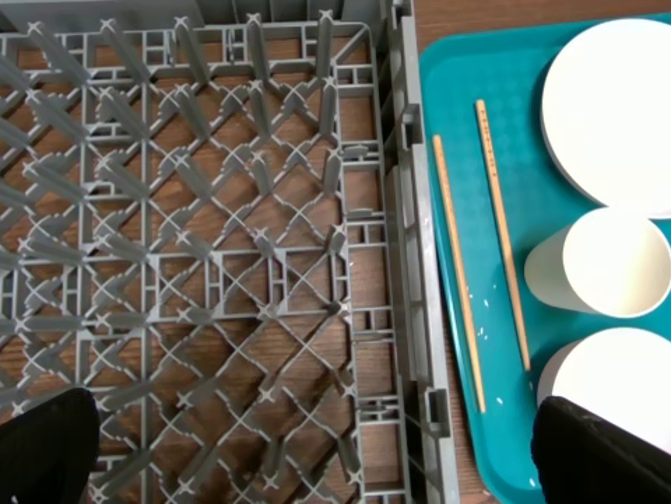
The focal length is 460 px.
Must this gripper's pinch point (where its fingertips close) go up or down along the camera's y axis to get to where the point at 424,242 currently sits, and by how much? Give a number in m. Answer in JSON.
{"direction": "up", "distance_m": 0.040}

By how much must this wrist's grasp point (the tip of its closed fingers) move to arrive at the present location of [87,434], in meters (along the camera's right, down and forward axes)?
(-0.046, 0.003, -0.006)

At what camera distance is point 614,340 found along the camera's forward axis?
35.0cm

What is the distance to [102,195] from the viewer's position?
37.3cm

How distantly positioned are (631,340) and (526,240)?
0.363 feet

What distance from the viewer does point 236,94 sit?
388 mm

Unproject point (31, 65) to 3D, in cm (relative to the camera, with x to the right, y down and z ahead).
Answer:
(-27.1, -16.6, 39.0)

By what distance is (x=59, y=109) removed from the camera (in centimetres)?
35.6

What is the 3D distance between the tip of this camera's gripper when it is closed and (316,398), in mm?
277

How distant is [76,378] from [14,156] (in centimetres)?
19.5

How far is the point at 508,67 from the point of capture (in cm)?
43.2

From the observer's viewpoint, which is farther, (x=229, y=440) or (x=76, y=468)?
(x=229, y=440)

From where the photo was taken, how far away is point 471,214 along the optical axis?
40.5 cm

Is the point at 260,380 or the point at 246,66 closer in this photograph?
the point at 260,380

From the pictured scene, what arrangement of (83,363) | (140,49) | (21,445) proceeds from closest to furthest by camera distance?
1. (21,445)
2. (83,363)
3. (140,49)

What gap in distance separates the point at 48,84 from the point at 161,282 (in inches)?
8.13

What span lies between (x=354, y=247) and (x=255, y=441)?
174 millimetres

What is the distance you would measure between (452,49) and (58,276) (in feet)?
1.304

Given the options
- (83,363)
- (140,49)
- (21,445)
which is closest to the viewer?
(21,445)

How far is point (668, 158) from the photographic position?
1.391 feet

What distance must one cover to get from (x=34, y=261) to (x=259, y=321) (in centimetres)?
18.9

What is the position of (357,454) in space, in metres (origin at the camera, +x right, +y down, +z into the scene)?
(0.016, 0.153, 0.342)

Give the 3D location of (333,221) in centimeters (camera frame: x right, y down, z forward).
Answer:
(-0.2, -2.5, 38.7)

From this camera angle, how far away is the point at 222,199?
384mm

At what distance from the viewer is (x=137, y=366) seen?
1.164 feet

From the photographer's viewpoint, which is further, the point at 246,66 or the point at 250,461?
the point at 246,66

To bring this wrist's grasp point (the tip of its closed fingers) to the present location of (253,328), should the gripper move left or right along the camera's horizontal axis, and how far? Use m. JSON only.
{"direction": "left", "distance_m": 0.062}
